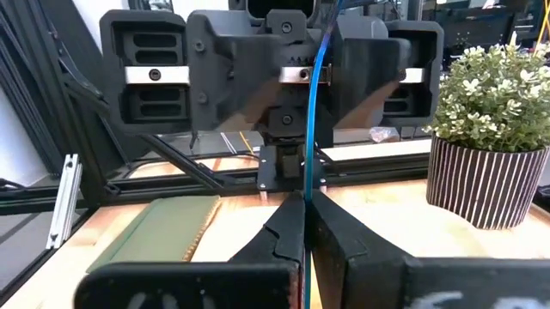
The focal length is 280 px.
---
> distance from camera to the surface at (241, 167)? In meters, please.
0.604m, roughly.
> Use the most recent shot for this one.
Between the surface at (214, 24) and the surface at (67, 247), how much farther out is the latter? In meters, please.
by 0.272m
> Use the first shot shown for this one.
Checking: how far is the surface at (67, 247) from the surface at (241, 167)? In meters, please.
It comes to 0.322m.
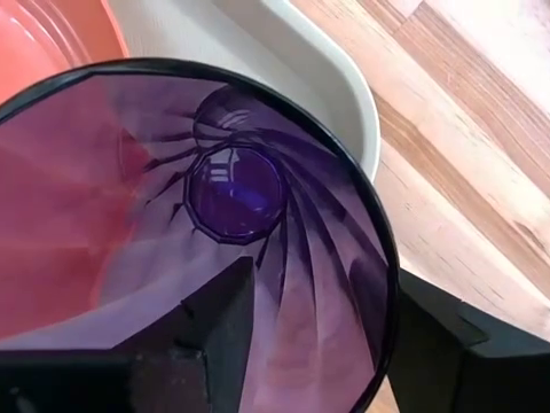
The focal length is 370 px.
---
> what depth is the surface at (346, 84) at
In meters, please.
It's 0.199m away.
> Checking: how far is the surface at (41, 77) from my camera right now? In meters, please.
Approximately 0.201m.
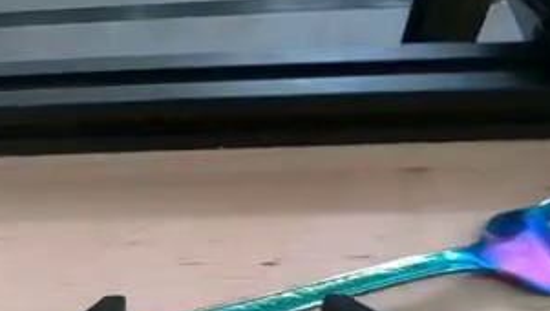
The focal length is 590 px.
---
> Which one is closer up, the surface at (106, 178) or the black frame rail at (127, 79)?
The nearer one is the surface at (106, 178).
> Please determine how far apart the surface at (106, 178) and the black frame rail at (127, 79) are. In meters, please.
It comes to 0.041m.
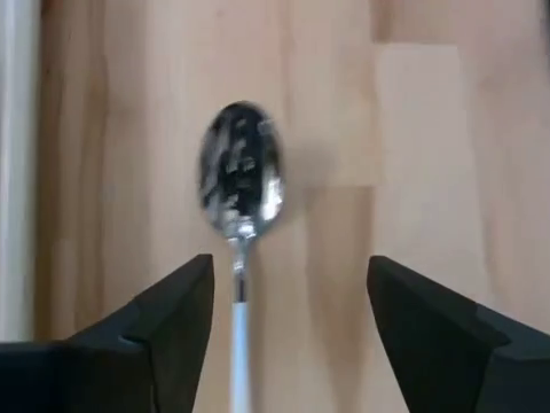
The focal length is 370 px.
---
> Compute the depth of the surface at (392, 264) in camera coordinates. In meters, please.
0.097m, roughly.
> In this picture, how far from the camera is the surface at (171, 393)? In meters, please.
Looks like 0.070m.
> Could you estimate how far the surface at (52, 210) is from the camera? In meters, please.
Estimated at 0.148m.
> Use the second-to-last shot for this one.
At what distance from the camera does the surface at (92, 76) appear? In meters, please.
Looks like 0.193m.
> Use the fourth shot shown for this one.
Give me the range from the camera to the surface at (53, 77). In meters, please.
Approximately 0.158m.
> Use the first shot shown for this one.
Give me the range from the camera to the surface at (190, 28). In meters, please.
0.130m from the camera.
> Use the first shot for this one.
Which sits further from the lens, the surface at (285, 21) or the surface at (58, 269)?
I think the surface at (58, 269).
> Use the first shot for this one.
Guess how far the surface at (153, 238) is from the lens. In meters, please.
Approximately 0.397m.
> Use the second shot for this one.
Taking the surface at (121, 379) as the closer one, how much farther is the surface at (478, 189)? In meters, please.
It's 0.192m farther away.
